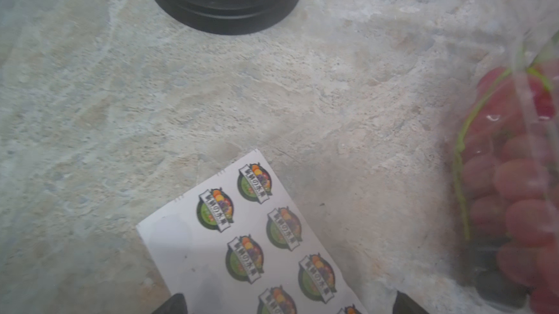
To be in line with the sticker sheet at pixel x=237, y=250, the fingertips should slide 1.1 inches left.
The range from the camera to the sticker sheet is 4.4 inches.
